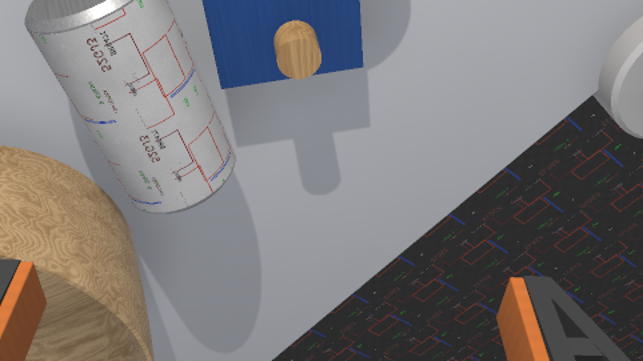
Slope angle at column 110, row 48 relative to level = 13 deg
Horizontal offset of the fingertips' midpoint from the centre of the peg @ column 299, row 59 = 9.1 cm
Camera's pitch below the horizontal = 51 deg
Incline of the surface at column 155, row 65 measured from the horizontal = 39 deg
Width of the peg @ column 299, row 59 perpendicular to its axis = 2.3 cm
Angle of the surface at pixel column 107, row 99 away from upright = 80 deg
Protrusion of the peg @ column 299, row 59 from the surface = 2.1 cm
